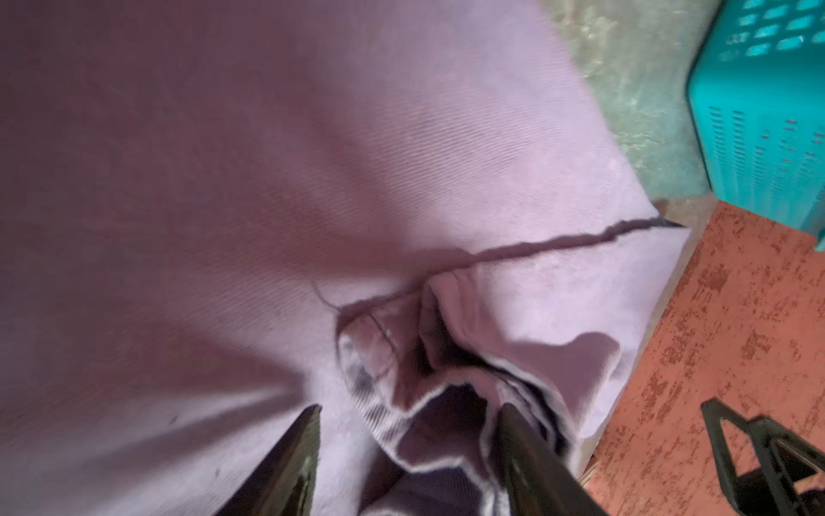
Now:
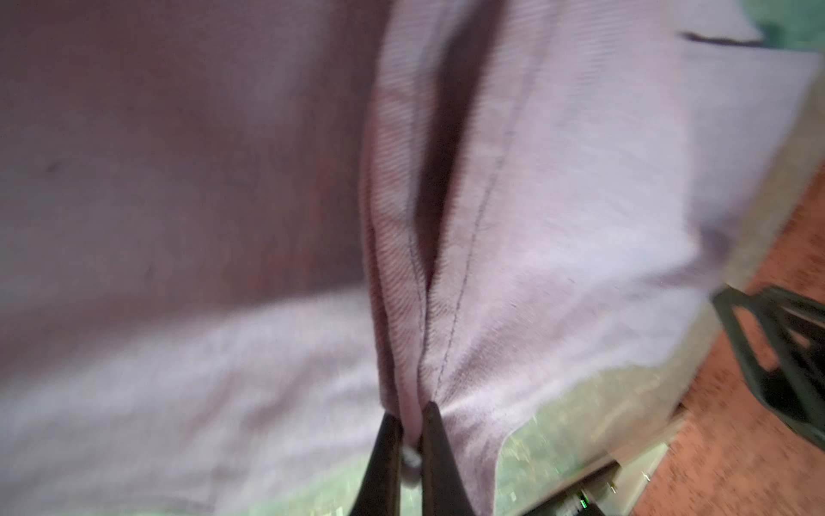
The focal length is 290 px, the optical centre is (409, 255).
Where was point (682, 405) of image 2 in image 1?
[594, 456]
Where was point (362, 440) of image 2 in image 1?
out of view
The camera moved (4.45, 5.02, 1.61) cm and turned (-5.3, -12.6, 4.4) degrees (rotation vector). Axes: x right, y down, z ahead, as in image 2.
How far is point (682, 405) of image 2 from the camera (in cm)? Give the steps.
In image 1: (594, 456)
Lens distortion: small, but non-square pixels can throw off triangulation
Depth ≈ 49.8 cm
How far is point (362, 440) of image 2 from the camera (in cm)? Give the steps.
In image 1: out of view, so can't triangulate
Depth ≈ 15.4 cm
